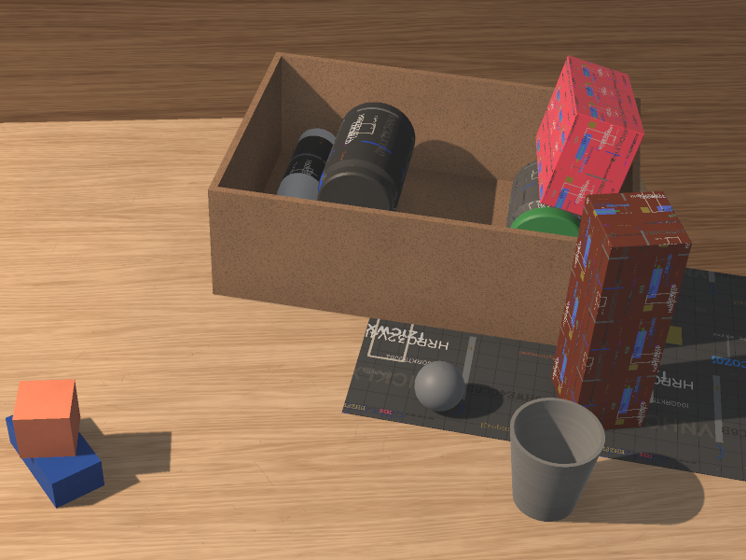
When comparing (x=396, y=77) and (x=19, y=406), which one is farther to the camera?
(x=396, y=77)

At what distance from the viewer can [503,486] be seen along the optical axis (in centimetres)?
97.7

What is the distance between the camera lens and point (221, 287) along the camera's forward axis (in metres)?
1.139

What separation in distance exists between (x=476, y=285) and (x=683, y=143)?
1863 millimetres

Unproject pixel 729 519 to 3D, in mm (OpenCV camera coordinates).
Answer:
(284, 190, 961)

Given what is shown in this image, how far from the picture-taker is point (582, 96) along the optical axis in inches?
42.86

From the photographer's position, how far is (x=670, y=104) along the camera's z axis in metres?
2.944

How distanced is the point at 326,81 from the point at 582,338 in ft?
1.463

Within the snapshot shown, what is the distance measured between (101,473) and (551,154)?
48.8 cm

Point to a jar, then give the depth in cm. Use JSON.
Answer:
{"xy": [368, 158], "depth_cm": 114.4}

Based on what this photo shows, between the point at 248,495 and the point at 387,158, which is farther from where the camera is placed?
the point at 387,158

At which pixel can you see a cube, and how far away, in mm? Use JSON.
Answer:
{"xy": [47, 418], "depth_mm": 915}

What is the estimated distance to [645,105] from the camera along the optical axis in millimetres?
2932

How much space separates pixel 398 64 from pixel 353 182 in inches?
76.94

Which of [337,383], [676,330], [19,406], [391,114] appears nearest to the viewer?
[19,406]

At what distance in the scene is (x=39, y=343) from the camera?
108.3 centimetres

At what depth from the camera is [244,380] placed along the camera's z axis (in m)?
1.058

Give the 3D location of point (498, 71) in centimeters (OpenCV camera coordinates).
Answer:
(31.5, -52.3, 303.0)

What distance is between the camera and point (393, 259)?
1.082 meters
